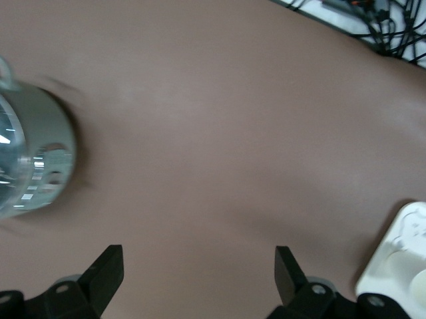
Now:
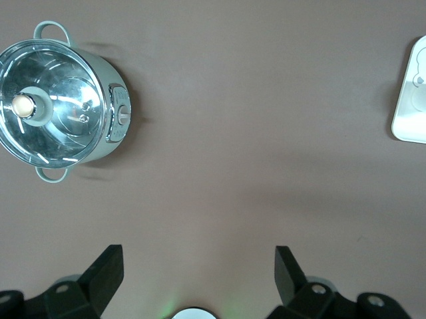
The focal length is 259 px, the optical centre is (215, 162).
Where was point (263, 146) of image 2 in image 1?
[212, 256]
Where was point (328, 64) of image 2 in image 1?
[309, 191]
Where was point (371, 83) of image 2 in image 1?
[350, 227]
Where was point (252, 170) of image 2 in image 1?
[192, 279]
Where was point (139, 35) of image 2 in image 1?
[110, 90]
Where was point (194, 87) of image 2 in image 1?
[154, 167]
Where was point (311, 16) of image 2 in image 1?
[306, 135]
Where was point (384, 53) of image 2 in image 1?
[371, 200]
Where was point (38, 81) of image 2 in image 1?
out of view
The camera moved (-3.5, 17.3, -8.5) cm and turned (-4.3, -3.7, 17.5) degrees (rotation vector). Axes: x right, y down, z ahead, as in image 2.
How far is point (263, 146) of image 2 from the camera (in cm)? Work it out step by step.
Match in image 1: (212, 256)
Lens distortion: small
Without the rotation = (212, 256) rotated by (4.3, 3.7, -17.5) degrees = (253, 229)
Disparity in y = 229 - 146 = 83 px
Pixels from centre = 229 - 162 = 67 px
Depth = (focal length * move down - pixels from centre * move ahead) / disparity = (259 * 17.3 - 67 * (-8.5)) / 83 = (4480.7 - (-569.5)) / 83 = 5050.2 / 83 = 60.8 cm
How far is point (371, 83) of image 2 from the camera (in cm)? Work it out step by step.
Match in image 1: (350, 227)
Lens distortion: small
Without the rotation = (350, 227) rotated by (4.3, 3.7, -17.5) degrees = (381, 162)
Disparity in y = 162 - 83 = 79 px
Pixels from centre = 162 - 162 = 0 px
Depth = (focal length * move down - pixels from centre * move ahead) / disparity = (259 * 17.3 - 0 * (-8.5)) / 79 = (4480.7 - 0) / 79 = 4480.7 / 79 = 56.7 cm
